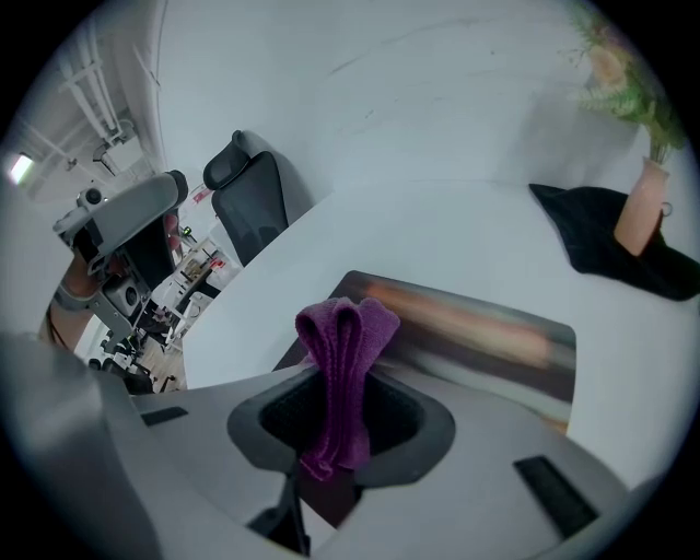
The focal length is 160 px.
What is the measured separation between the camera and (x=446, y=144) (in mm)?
249

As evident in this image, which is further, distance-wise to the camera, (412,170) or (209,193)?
(209,193)

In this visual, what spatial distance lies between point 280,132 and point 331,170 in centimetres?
23.3

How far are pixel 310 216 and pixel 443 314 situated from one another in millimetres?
408

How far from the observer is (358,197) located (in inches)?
15.61

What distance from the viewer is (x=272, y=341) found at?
0.585 ft

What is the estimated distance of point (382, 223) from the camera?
26.8cm

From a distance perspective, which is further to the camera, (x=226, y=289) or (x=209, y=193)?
(x=209, y=193)

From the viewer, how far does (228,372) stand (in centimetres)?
17.0

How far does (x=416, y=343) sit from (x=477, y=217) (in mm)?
211

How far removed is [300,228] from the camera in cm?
39.3

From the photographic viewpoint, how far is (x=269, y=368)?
0.15 meters

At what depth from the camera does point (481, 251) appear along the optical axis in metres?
0.16

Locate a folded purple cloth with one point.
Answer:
(347,327)

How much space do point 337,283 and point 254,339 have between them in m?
0.13

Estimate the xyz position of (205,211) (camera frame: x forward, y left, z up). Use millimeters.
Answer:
(994, 1124, 544)

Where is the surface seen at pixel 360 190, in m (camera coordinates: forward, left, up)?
(0.424, -0.033, 0.251)
